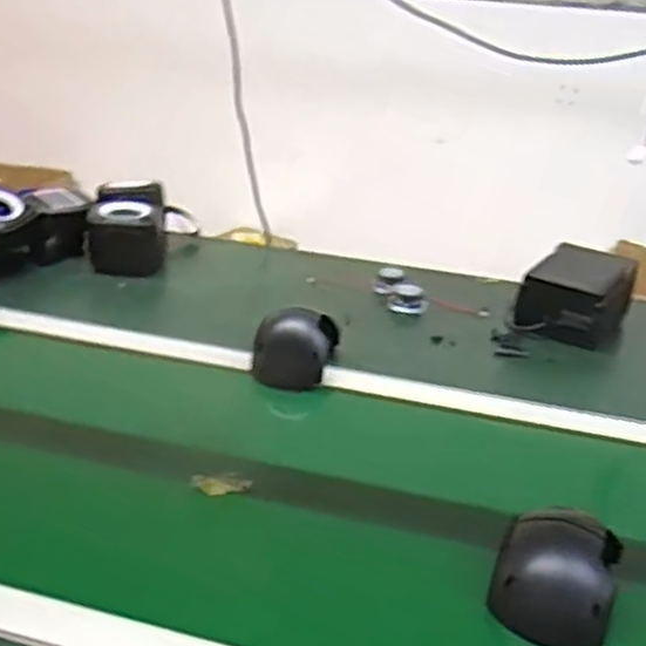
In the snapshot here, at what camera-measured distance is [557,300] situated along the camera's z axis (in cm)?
109.6

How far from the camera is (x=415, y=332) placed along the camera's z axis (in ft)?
3.693

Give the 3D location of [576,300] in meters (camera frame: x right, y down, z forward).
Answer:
(0.329, -0.029, 1.078)

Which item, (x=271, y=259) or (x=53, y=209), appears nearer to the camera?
(x=53, y=209)

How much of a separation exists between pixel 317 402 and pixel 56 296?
49.8 centimetres

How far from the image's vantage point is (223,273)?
1.355m

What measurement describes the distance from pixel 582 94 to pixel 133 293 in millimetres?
1542

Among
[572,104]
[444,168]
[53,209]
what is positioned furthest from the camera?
[444,168]

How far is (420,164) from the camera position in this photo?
2.614 meters

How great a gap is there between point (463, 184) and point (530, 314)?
5.020ft

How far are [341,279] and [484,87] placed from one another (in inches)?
52.69

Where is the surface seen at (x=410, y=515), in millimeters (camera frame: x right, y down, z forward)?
(81, 177, 752)

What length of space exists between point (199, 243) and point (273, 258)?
132 millimetres

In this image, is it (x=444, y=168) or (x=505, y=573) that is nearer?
(x=505, y=573)

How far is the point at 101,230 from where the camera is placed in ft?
4.030

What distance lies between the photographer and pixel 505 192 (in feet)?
8.334

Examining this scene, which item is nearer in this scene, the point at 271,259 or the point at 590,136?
the point at 271,259

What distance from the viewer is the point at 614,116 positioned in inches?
89.68

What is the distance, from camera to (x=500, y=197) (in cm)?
254.6

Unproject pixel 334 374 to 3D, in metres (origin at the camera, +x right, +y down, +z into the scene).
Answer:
(0.014, 0.060, 0.954)

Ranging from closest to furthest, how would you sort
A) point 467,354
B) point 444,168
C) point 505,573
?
point 505,573 → point 467,354 → point 444,168

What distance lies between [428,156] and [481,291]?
1413mm

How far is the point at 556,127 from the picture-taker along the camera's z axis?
2.372 meters
